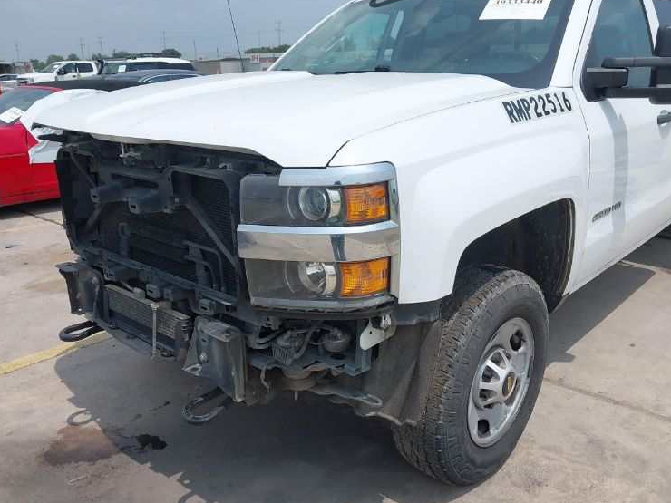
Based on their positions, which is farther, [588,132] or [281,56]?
[281,56]

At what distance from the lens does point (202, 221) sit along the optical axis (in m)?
2.33

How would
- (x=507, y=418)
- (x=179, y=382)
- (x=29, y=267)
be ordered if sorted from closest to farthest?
(x=507, y=418)
(x=179, y=382)
(x=29, y=267)

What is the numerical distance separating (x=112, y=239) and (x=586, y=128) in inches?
85.6

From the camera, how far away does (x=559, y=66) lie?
2943mm

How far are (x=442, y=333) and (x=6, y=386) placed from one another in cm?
261

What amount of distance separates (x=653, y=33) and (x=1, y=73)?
37.9m

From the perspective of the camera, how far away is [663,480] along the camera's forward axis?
269cm

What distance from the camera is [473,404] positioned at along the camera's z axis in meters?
2.56

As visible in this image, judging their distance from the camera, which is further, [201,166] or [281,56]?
[281,56]

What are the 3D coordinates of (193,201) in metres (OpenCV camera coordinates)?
(-0.51, -0.18, 2.37)

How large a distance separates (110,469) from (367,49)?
8.34 feet

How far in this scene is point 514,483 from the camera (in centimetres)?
270

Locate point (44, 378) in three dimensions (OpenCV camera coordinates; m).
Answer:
(-1.65, 0.72, 3.73)

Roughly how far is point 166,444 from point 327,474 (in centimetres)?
81

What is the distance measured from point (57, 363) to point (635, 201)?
344cm

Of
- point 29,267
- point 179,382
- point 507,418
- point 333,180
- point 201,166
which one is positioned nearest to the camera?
point 333,180

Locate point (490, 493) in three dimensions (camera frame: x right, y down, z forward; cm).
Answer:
(63, 99, 265)

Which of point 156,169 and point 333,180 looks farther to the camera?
point 156,169

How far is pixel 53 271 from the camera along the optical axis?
220 inches

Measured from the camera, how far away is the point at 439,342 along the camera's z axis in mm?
2305

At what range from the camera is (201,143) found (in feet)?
7.18

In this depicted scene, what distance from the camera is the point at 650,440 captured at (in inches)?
117
